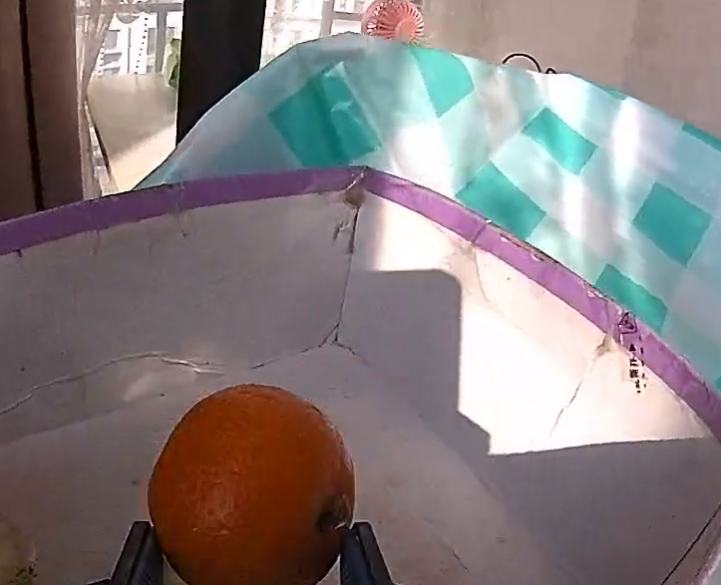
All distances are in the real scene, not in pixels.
Give me the direct distance from the point at (546, 17) to the point at (223, 197).
Answer: 853 mm
Is the point at (223, 197) nearer to the point the photo was taken from than the point at (315, 565)? True or false?
Answer: false
From where this photo was taken, how far away is the point at (546, 17)?
Answer: 925 mm
how far is it the point at (47, 99) to the point at (323, 327)
Answer: 539 mm
Along the viewing direction, how far away is the point at (661, 119)?
Answer: 474 mm
